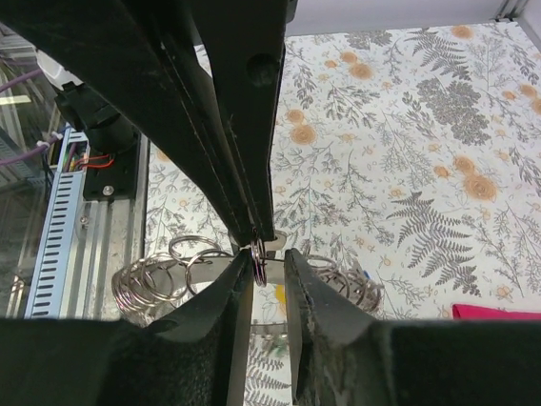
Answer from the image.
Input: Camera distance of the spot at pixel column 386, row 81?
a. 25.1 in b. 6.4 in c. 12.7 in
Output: a. 25.1 in
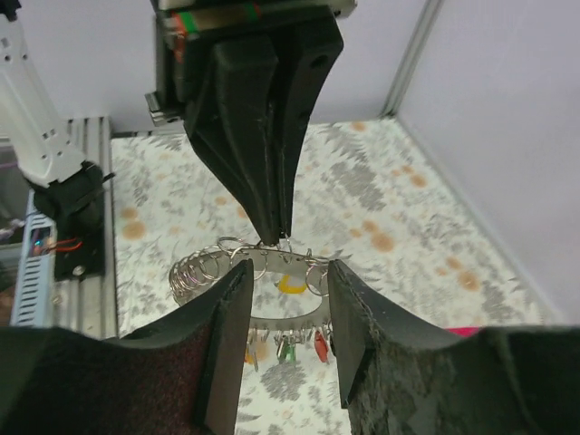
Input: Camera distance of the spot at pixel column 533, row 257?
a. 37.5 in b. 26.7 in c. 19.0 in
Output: b. 26.7 in
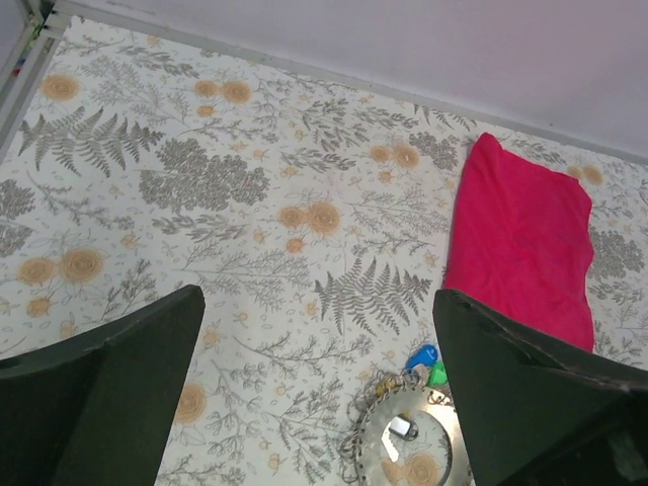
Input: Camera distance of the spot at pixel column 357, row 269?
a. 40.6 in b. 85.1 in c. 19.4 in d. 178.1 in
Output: c. 19.4 in
